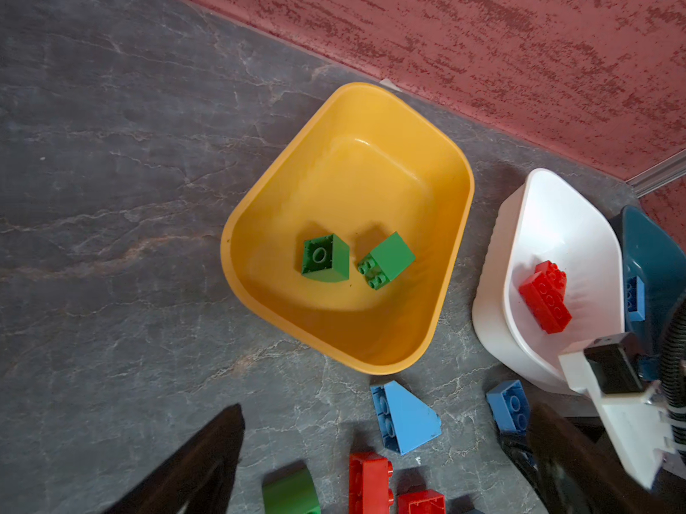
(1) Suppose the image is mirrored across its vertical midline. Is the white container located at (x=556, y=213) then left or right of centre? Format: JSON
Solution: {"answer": "left"}
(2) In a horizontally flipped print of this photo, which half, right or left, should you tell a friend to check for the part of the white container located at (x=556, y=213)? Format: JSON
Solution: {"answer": "left"}
